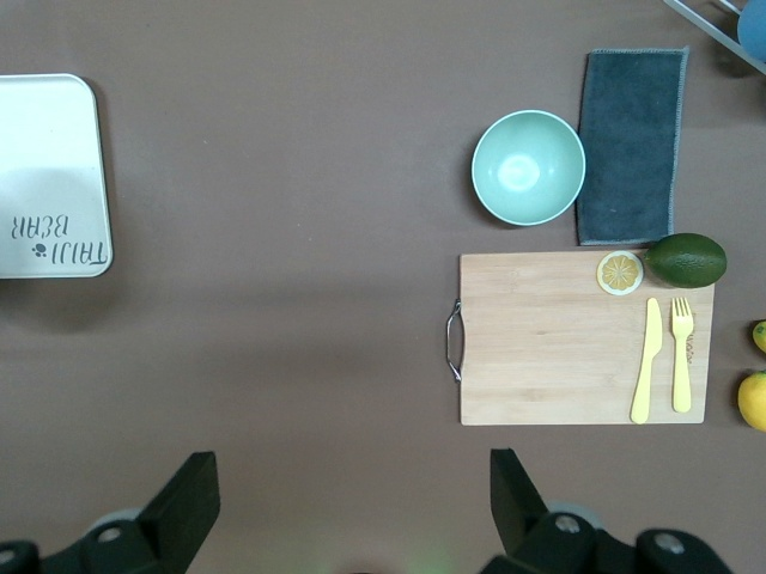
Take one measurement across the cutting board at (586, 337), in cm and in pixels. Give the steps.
Real span ≈ 32.5 cm
Edge pixels: (464, 337), (710, 337)
Span in pixels = 710 − 464 = 246 px
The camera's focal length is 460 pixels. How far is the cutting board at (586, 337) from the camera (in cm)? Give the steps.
Depth = focal length × real span ÷ span in pixels = 460 × 32.5 ÷ 246 = 60.8 cm
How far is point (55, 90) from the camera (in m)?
0.602
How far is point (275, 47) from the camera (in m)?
0.584
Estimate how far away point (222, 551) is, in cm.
69.8
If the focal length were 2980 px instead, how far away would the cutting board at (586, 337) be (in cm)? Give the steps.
Depth = focal length × real span ÷ span in pixels = 2980 × 32.5 ÷ 246 = 393.7 cm
